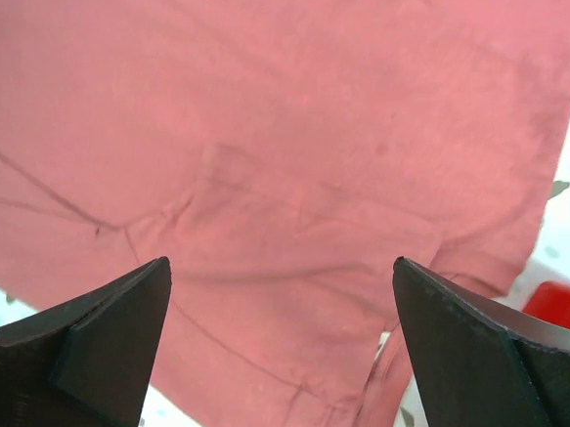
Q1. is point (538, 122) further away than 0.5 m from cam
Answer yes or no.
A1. no

